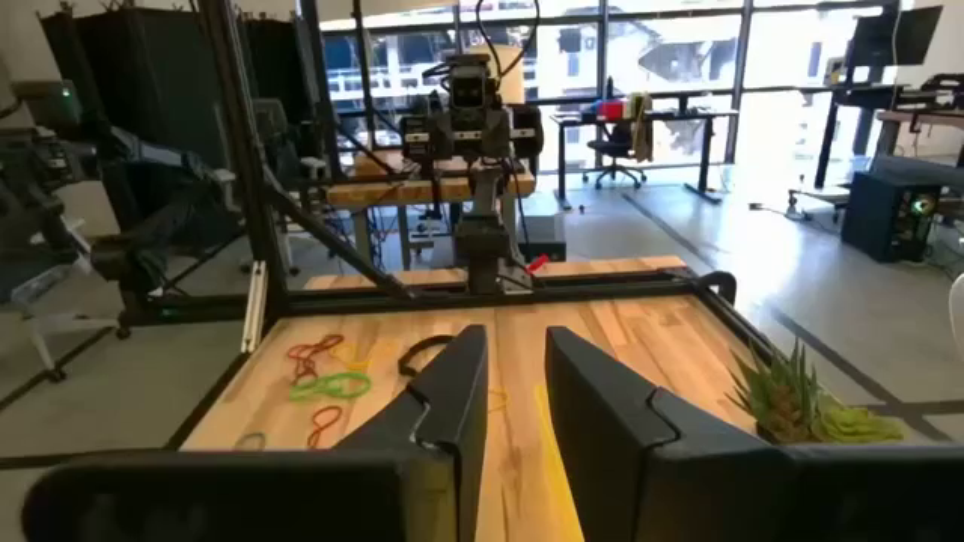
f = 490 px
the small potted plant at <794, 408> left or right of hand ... Right
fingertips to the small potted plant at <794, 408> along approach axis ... 256 mm
